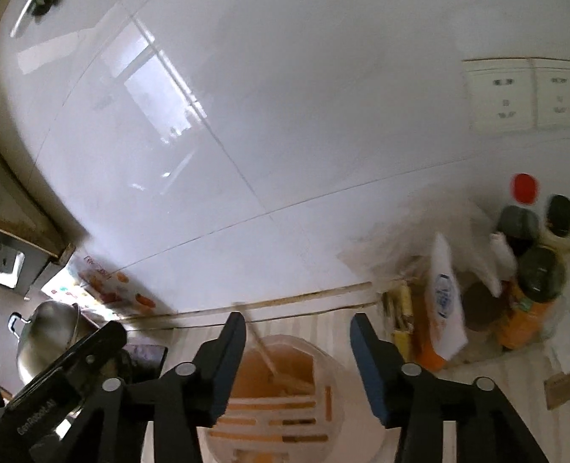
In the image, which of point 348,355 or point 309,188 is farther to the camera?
point 348,355

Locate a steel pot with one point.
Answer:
[48,337]

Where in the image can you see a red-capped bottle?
[523, 188]

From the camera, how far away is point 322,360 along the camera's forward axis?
0.647ft

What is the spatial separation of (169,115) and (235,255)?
0.233 meters

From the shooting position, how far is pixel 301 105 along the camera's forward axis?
22.8 centimetres

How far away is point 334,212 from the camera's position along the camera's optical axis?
0.316 meters

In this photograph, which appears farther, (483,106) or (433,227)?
(433,227)

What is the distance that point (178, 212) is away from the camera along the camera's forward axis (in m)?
0.348

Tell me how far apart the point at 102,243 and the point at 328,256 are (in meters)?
0.432

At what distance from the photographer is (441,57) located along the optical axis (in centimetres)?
16.6

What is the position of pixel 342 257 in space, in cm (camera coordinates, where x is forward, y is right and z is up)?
(33.9, 7.5, -3.3)

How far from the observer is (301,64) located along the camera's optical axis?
19.9 centimetres

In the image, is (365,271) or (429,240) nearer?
(429,240)

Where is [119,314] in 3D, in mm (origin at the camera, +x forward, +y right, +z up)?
(697, -548, -257)

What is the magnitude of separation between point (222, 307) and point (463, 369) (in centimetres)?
47.1

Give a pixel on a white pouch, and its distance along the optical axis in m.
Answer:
[442,294], 0.223 m

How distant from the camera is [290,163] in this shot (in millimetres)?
276

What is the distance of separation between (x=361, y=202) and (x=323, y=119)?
11.1 cm

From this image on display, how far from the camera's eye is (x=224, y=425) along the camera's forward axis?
7.34 inches
